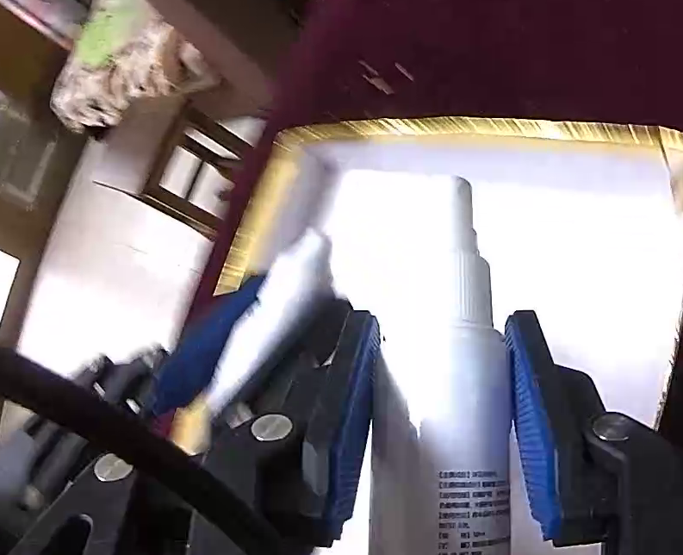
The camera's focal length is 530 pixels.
Input: Need the camera-distance difference: the surface at (133, 338) minus the surface at (395, 46). Tell me briefly.
Output: 1.52 m farther.
Input: I'd like the distance from the camera to the surface at (512, 102). Tell me briefly.
Output: That's 0.26 m.
Input: I want the one farther from the camera, the surface at (192, 244) or the surface at (535, 16). Tell me briefly.
Output: The surface at (192, 244), it's more distant.
Input: From the camera, how far is the surface at (126, 274)? Tell me briefly.
Output: The camera is 2.02 m from the surface at (126, 274).
Input: Say the depth of the surface at (40, 183). Tell me briefly.
Output: The surface at (40, 183) sits about 2.68 m away.
